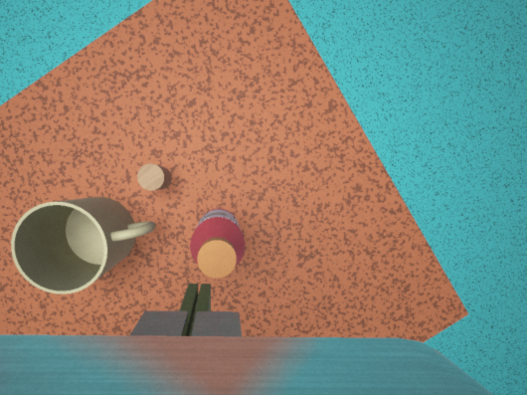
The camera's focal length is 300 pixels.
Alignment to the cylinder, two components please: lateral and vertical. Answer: left: 2.5 inches, up: 2.4 inches
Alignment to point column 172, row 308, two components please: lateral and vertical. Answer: left: 2.3 inches, down: 4.3 inches
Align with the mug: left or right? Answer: left
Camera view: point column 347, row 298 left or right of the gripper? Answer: right
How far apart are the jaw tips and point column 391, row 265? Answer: 13.8 inches
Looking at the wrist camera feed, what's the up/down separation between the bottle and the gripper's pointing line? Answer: up: 0.2 inches
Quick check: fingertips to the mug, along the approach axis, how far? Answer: 9.8 inches
